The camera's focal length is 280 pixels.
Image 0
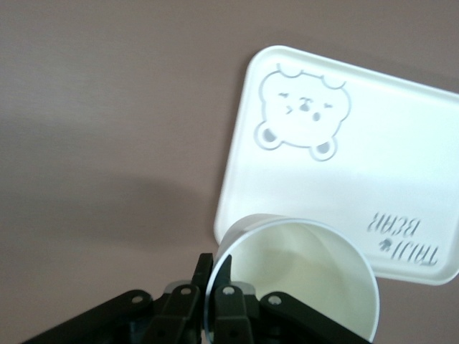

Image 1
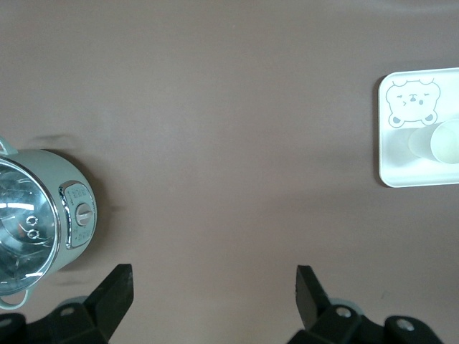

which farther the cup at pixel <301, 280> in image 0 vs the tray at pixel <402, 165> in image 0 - the tray
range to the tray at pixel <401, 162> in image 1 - 548 millimeters
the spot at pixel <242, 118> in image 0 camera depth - 288 millimeters
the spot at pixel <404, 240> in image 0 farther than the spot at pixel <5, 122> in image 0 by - 70 millimeters
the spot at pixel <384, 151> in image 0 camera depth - 316 millimeters
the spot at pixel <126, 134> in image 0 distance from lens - 279 millimeters
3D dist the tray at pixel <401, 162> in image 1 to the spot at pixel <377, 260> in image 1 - 207 millimeters
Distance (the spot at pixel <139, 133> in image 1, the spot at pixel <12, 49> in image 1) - 302 millimeters
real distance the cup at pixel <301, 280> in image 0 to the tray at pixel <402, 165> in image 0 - 215 millimeters
